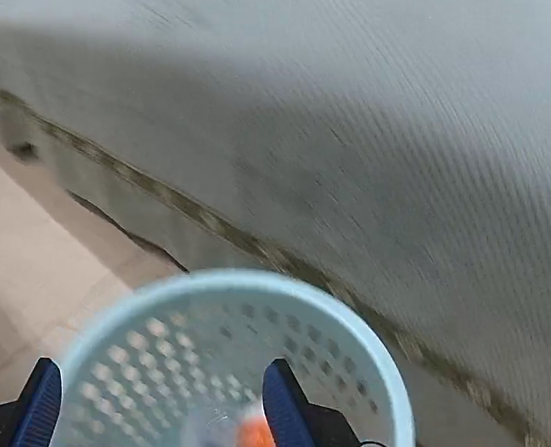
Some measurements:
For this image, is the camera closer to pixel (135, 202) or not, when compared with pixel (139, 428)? nope
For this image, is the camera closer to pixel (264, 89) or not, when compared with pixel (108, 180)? yep
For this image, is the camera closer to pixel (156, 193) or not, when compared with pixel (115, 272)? yep
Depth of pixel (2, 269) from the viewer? about 68.5 centimetres
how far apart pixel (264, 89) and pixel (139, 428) about 32.6 centimetres
